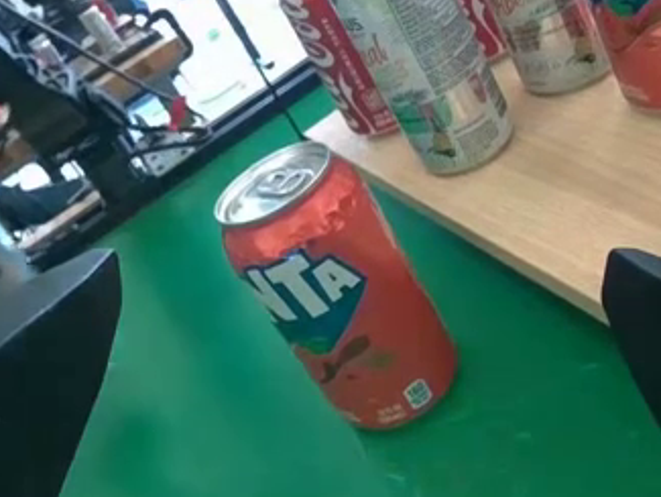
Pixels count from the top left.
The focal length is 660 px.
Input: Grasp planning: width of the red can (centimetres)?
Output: 6.0 cm
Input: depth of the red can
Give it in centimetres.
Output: 25.3 cm
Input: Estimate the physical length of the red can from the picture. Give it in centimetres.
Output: 13.3 cm
